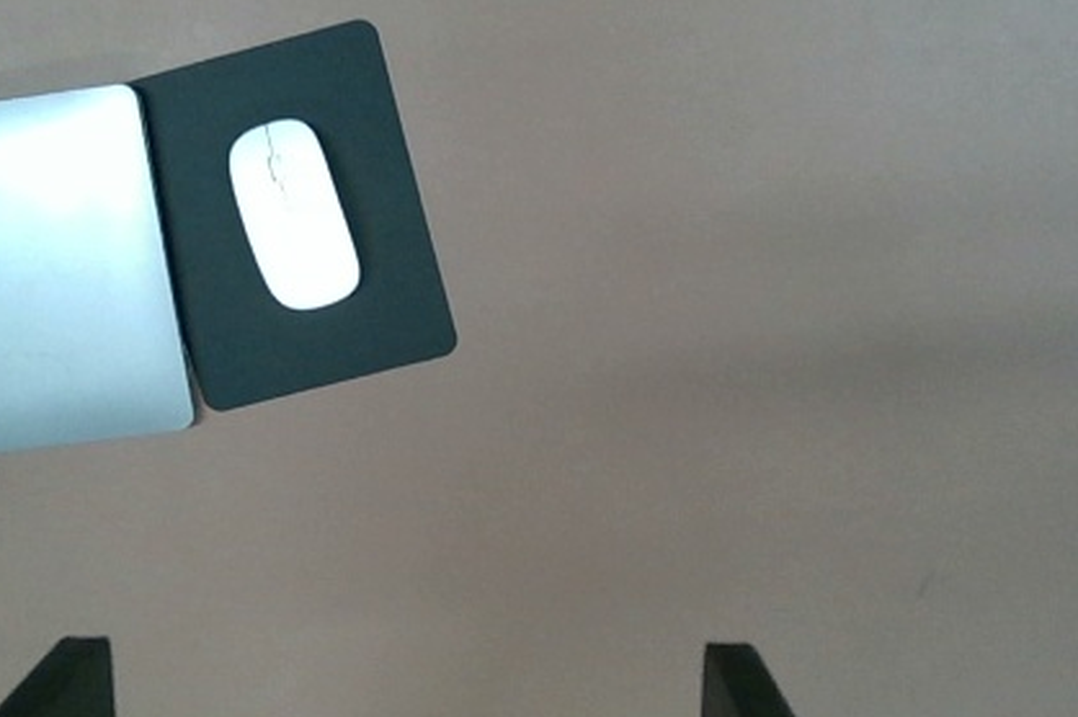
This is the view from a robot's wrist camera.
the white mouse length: 11.2 cm.
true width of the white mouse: 5.8 cm.
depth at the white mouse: 59.0 cm.
